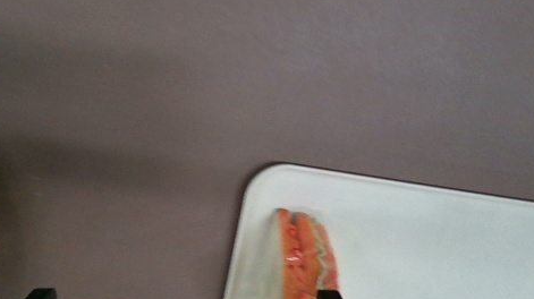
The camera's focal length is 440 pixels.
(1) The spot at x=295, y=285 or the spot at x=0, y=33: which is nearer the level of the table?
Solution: the spot at x=0, y=33
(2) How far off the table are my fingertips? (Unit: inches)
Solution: ~8.3 inches
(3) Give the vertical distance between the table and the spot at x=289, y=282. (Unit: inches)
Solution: ~2.8 inches
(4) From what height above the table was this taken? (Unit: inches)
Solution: ~14.0 inches
